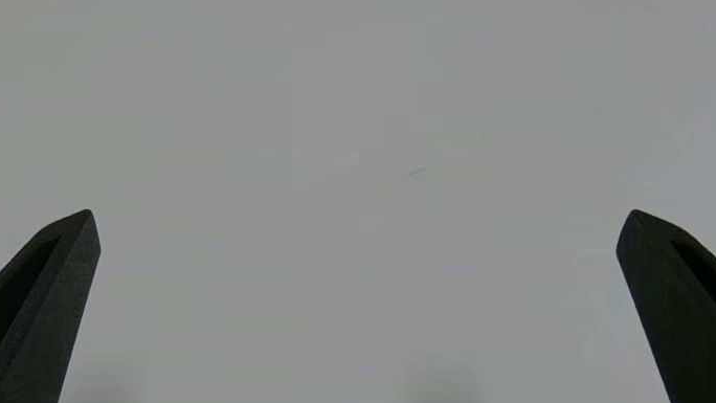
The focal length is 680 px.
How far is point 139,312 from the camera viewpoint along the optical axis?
0.230m

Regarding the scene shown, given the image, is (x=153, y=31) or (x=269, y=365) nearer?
(x=269, y=365)

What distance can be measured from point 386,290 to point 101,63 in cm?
19.9

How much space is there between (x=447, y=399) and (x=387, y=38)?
0.214m

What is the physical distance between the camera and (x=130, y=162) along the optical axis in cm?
28.6

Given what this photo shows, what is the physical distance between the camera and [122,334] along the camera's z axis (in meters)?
0.222

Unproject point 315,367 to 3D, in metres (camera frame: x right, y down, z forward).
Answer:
(-0.014, 0.055, 0.218)

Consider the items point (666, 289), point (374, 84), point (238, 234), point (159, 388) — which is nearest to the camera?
point (666, 289)

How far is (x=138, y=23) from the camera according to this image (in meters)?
0.368

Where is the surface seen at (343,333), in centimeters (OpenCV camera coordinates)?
(-0.5, 4.5, 22.9)

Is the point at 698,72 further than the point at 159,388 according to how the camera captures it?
Yes

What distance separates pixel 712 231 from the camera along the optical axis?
0.901 ft

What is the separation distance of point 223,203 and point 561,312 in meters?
0.134

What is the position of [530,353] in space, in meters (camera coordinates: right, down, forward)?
(0.057, 0.051, 0.229)

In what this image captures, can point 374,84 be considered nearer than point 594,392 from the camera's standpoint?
No

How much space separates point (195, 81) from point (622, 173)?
19.9cm

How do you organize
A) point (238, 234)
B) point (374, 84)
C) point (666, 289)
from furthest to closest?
point (374, 84) → point (238, 234) → point (666, 289)

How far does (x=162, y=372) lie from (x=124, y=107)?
0.490 feet

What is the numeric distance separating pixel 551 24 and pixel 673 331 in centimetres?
30.1

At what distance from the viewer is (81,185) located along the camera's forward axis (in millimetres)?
274

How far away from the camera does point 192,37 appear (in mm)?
359

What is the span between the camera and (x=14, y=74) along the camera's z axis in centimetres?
32.8

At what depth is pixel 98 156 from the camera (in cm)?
28.8
